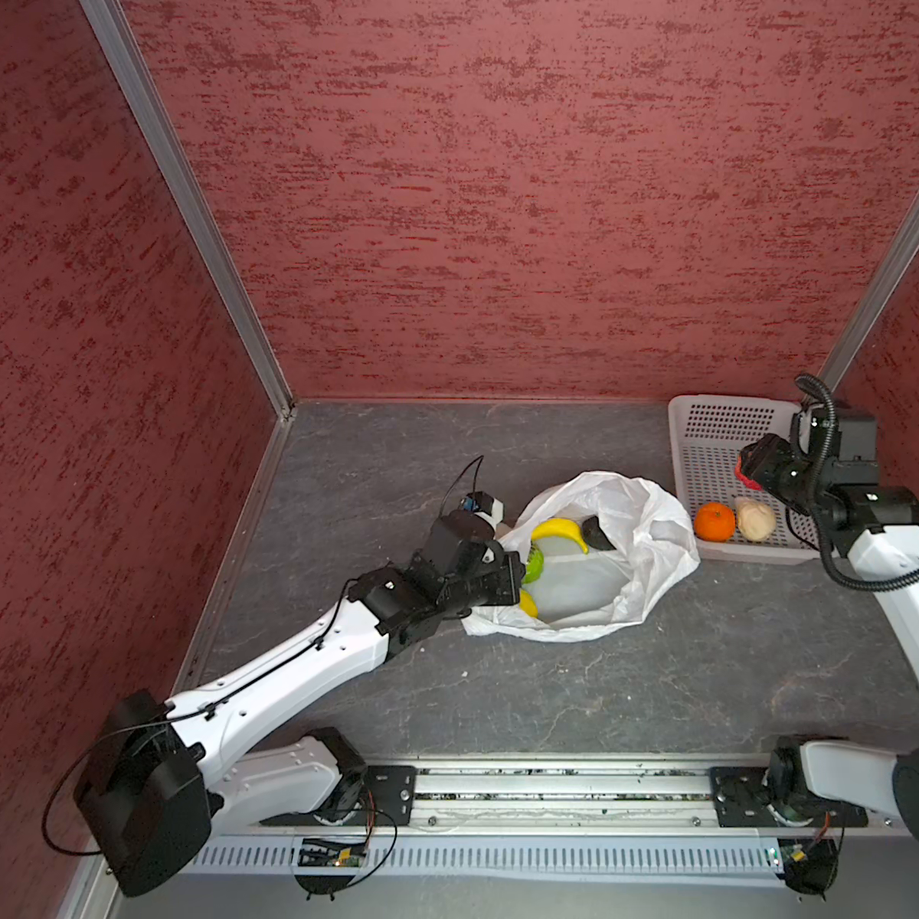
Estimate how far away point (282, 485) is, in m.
1.097
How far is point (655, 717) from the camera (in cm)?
82.6
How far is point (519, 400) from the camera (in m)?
1.264
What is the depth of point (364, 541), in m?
1.012
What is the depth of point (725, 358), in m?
1.185
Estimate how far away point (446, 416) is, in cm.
121.7
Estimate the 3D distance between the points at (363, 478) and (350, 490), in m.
0.038
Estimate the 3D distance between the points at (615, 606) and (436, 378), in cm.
65.3
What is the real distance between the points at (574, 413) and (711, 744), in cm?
68.6
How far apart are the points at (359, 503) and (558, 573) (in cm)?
40.0
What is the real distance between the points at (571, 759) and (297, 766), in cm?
39.4
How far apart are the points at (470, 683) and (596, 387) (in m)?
0.680
